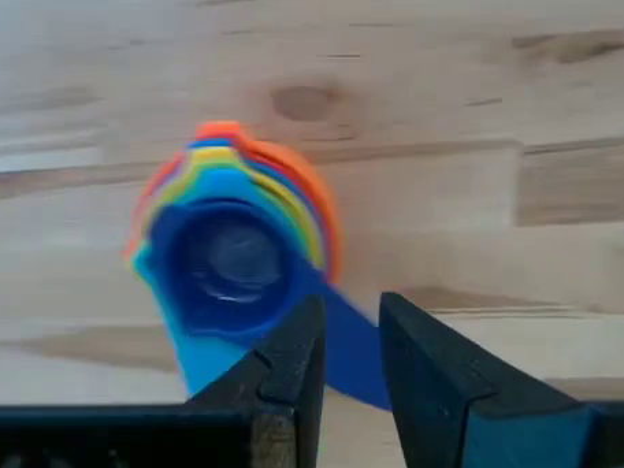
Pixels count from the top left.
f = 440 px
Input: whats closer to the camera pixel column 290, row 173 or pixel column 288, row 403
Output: pixel column 288, row 403
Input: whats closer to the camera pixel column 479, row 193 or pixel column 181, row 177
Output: pixel column 181, row 177
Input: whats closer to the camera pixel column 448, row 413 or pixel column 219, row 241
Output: pixel column 448, row 413
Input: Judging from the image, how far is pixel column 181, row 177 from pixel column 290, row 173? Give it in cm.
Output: 4
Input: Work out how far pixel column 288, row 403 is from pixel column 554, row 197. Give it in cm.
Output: 21
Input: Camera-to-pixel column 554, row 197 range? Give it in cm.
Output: 22
